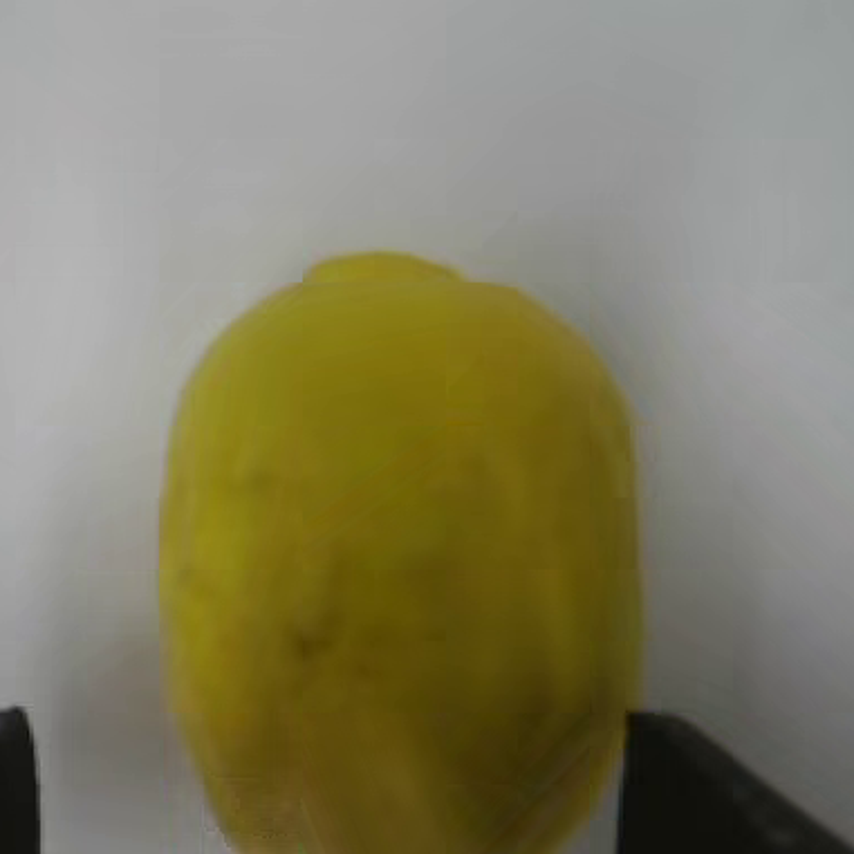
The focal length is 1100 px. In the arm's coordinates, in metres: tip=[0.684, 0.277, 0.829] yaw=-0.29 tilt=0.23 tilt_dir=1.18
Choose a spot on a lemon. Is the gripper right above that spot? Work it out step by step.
Lemon: pixel (397, 599)
Going straight down, the gripper lands at: (329, 799)
Offset right in the picture ≈ 0.005 m
Offset up in the picture ≈ 0.025 m
Picture right, in the arm's axes = (cos(yaw), sin(yaw)) = (cos(-0.29), sin(-0.29)) = (0.958, -0.286)
Picture up, in the arm's axes = (-sin(yaw), cos(yaw)) = (0.286, 0.958)
Move = offset right × picture right + offset up × picture up = 0.005 × (0.958, -0.286) + 0.025 × (0.286, 0.958) = (0.012, 0.023) m
Target = tip + move = (0.684, 0.277) + (0.012, 0.023) = (0.696, 0.300) m
Distance to move = √(0.012² + 0.023²) = 0.026 m
Lined up (within 0.02 m)? 0.026 ≥ 0.02, so no
